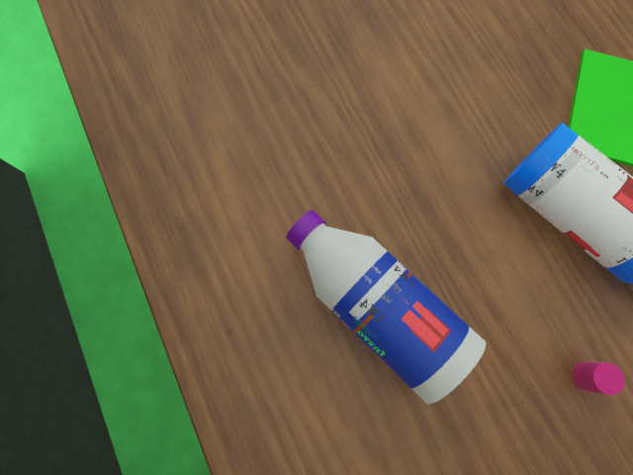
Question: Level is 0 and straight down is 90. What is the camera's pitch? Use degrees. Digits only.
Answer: 76

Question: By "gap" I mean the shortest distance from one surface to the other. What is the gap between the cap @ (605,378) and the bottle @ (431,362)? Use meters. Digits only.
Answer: 0.082

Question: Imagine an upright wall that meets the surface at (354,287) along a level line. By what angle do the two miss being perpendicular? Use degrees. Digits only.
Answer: 20

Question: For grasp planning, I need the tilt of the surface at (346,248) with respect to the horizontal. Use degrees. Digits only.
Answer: 32

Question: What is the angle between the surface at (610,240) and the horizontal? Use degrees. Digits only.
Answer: 58

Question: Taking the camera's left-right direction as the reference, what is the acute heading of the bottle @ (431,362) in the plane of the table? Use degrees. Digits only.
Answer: 44

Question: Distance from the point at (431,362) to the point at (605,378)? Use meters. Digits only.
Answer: 0.136

